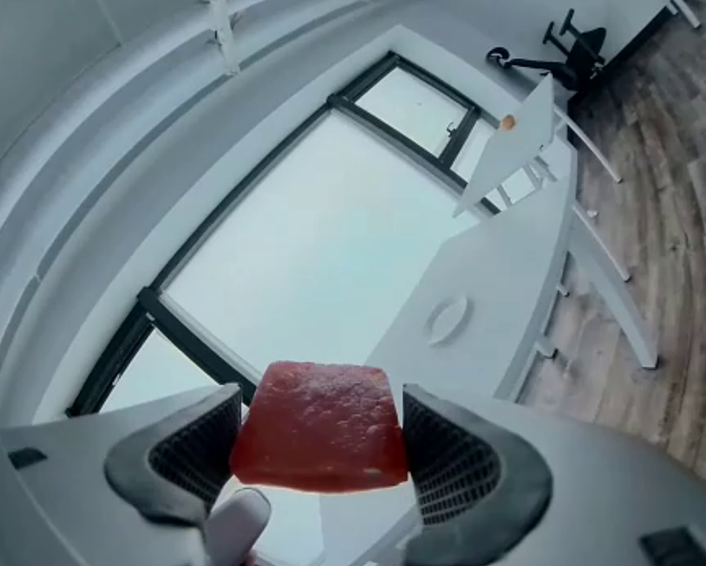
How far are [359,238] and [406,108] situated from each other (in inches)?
38.18

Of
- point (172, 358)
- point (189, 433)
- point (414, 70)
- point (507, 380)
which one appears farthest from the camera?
point (414, 70)

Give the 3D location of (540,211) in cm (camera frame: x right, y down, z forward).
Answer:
(42.1, -14.9, 47.9)

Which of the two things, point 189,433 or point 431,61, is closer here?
point 189,433

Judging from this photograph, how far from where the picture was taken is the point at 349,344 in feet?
3.815

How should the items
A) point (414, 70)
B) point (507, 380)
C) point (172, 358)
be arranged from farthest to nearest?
point (414, 70) → point (172, 358) → point (507, 380)

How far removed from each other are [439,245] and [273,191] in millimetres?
927

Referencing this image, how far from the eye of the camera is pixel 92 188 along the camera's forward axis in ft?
1.784

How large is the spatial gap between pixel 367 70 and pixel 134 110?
4.723ft

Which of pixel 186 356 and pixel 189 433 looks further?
pixel 186 356

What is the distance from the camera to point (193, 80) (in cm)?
63.5

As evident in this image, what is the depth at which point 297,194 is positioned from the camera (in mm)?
1187

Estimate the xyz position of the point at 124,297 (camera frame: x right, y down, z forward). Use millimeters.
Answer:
(-1013, 89, 836)

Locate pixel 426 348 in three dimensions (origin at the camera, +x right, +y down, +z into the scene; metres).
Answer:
(0.181, 0.160, 0.602)

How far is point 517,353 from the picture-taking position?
0.355 m

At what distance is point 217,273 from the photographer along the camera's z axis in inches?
42.07

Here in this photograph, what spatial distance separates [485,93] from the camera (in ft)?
4.485

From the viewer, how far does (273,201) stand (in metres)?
1.158

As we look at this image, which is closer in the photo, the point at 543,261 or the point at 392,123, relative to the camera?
the point at 543,261

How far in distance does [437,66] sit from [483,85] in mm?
345

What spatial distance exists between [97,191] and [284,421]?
1.135 m

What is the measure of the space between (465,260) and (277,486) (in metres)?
0.729

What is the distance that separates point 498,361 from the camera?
37.7cm
